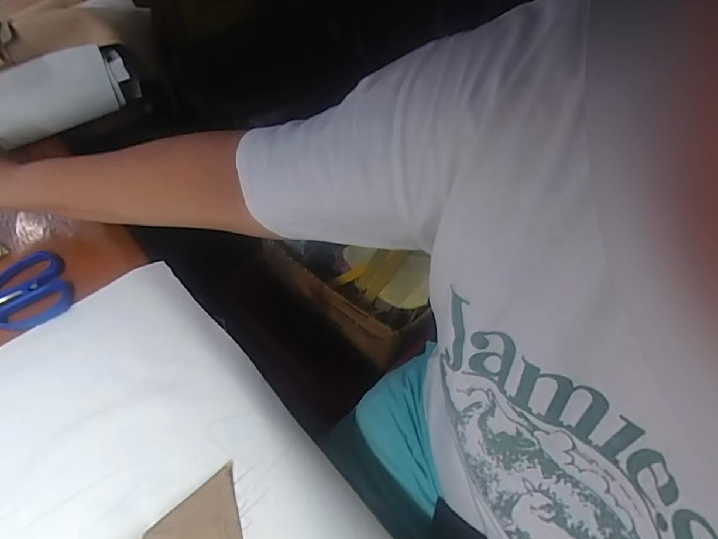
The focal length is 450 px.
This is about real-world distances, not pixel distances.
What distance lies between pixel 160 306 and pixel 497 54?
356mm

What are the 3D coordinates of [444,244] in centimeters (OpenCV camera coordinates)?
(4.9, -1.5, 27.4)

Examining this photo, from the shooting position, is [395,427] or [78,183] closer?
[78,183]

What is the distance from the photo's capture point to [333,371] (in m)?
0.79

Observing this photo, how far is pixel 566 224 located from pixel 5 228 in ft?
1.86

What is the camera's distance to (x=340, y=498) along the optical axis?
357mm

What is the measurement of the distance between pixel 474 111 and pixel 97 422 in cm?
37.5

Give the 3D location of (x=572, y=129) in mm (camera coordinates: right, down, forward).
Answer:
(92, -61, 208)

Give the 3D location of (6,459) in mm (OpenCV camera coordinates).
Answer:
(-292, 157, 340)

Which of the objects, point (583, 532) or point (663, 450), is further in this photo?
point (583, 532)

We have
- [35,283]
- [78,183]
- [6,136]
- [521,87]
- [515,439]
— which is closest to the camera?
[521,87]

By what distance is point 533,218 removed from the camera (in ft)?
0.77

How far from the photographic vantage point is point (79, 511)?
32.7cm

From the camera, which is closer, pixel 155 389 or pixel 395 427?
pixel 155 389

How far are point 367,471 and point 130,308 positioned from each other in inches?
11.88

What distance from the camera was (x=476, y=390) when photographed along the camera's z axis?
0.981ft

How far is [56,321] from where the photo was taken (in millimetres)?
403

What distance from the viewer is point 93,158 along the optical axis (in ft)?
1.22

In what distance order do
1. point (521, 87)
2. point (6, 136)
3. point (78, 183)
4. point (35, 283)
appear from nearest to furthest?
point (521, 87)
point (78, 183)
point (35, 283)
point (6, 136)

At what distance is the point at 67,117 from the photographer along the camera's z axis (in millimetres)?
504

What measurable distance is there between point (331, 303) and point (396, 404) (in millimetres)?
254

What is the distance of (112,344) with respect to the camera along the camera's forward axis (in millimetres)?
399

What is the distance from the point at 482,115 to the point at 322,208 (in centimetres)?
13.2
